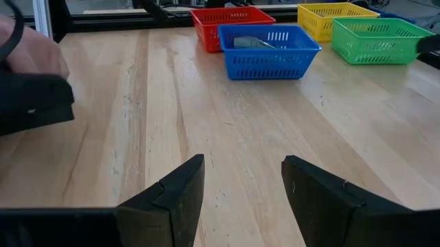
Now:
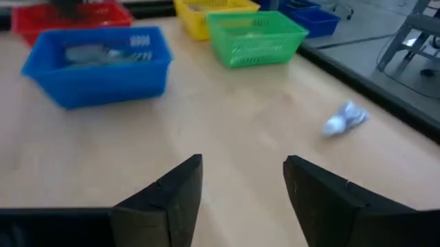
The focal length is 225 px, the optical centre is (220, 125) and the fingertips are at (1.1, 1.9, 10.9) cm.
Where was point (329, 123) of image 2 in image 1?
out of view
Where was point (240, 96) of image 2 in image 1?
[367, 88]
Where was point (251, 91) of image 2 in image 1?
[376, 85]
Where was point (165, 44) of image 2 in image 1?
[309, 37]
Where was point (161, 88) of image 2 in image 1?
[303, 72]
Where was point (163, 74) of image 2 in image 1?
[310, 60]
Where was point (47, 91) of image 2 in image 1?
[223, 64]
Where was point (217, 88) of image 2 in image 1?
[344, 79]
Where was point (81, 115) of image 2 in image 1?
[244, 85]
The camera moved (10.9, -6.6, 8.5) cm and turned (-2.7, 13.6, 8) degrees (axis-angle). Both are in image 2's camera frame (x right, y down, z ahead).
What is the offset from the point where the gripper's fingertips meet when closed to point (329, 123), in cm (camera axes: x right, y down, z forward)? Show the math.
In image 1: out of view, so can't triangulate
Estimated depth ≈ 27.5 cm
Right of the camera = (x - centre x) * depth / focal length = (329 - 220) * 27.5 / 225 = 13.3 cm
Down from the camera = (y - centre y) * depth / focal length = (123 - 125) * 27.5 / 225 = -0.2 cm
From the fingertips = (right, down, depth) - fingertips = (13.3, -0.2, 27.5) - (1.1, 1.9, 10.9) = (12.2, -2.1, 16.6) cm
Would closing now pinch that exact spot? no
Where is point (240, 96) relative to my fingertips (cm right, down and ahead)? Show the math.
In image 1: (367, 88)
Lens distortion: small
With the camera's turn undone = (367, 88) rotated by (2.7, -13.6, -8) degrees = (295, 67)
Parallax in x = 295 - 240 = 55 px
Pixels from centre = 295 - 220 = 75 px
Depth = (focal length * move right - pixels from centre * move ahead) / parallax = (225 * 10.9 - 75 * 8.5) / 55 = (2452.5 - 637.5) / 55 = 1815 / 55 = 33.0 cm
Right of the camera = (x - centre x) * depth / focal length = (240 - 220) * 33.0 / 225 = 2.9 cm
Down from the camera = (y - centre y) * depth / focal length = (96 - 125) * 33.0 / 225 = -4.3 cm
From the fingertips = (right, down, depth) - fingertips = (2.9, -4.3, 33.0) - (1.1, 1.9, 10.9) = (1.8, -6.2, 22.1) cm
Would closing now pinch that exact spot? no
